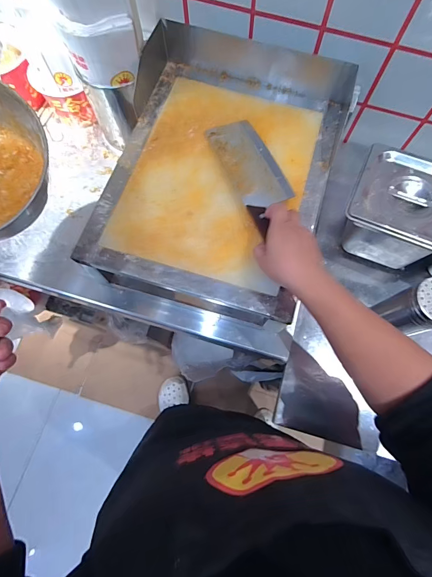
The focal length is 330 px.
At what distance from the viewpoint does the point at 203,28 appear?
1.816ft

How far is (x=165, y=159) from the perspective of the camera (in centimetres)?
53.9

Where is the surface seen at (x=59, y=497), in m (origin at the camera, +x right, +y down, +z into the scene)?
(-0.514, 0.688, 1.170)

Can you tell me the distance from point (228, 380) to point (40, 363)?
0.754 m

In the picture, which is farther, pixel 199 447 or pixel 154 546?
pixel 199 447

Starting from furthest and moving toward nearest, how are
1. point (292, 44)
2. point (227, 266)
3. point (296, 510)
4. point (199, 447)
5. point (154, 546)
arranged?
point (292, 44), point (227, 266), point (199, 447), point (154, 546), point (296, 510)

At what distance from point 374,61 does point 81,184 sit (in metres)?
0.582

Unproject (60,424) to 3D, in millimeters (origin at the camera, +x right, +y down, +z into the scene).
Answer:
(-559, 487, 1258)

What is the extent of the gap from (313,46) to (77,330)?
127.6cm

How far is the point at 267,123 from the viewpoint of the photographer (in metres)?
0.557

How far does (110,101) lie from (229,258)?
1.203ft

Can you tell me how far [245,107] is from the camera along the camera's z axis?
1.853 ft

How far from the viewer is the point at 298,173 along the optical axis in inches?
20.59

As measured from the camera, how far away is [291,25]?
0.511 meters

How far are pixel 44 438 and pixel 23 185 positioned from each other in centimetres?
107.7

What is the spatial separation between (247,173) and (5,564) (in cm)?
52.8

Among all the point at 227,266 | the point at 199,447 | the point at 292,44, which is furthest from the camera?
the point at 292,44

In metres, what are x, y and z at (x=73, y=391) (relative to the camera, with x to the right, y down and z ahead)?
(-0.533, 0.384, 1.303)

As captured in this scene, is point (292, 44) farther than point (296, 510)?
Yes

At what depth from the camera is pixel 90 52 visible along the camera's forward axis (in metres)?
0.471

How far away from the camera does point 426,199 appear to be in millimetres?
494

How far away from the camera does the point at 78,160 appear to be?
68.1cm
